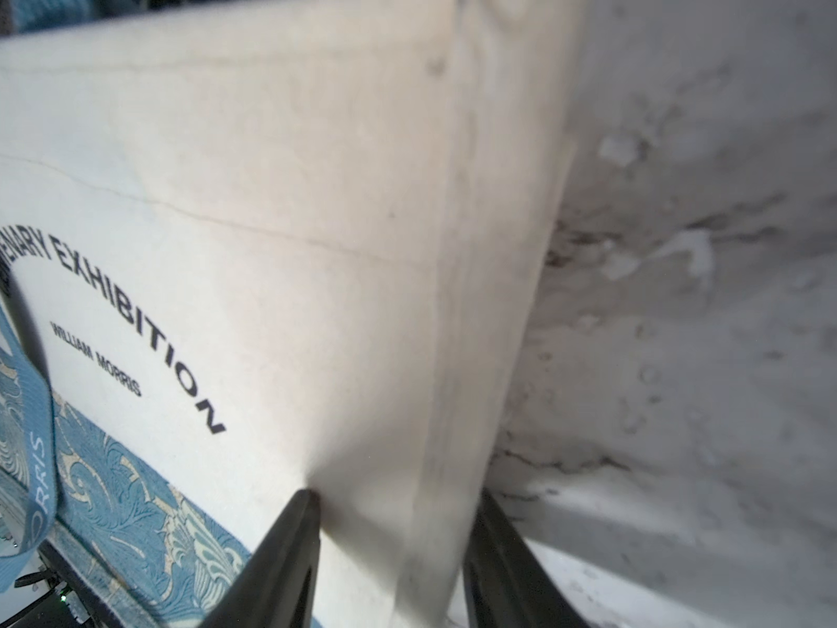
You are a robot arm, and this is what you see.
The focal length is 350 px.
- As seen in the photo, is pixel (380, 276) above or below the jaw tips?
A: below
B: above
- B
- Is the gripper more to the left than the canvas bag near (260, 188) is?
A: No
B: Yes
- A
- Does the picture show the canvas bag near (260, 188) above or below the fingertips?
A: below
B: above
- B
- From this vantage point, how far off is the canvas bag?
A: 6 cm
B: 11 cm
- A
